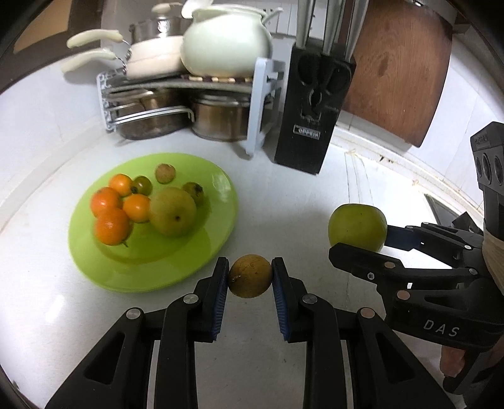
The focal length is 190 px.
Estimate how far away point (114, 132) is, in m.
0.383
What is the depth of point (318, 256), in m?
0.205
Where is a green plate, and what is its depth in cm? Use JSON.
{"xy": [153, 261], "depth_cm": 16.6}
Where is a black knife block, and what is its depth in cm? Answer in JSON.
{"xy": [319, 80], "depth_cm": 20.0}
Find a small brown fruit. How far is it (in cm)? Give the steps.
Pixel: (251, 274)
Opposite edges: (230, 269), (270, 283)
Size in the image = sqrt((270 - 230)^2 + (283 - 269)^2) = 42 px
Physical size ≈ 2.5 cm
Distance = focal length * physical size / size in the image = 190 * 2.5 / 42 = 11.3 cm
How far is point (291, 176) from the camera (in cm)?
30.4
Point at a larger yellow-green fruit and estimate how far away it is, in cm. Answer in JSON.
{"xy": [356, 225], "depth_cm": 12.4}
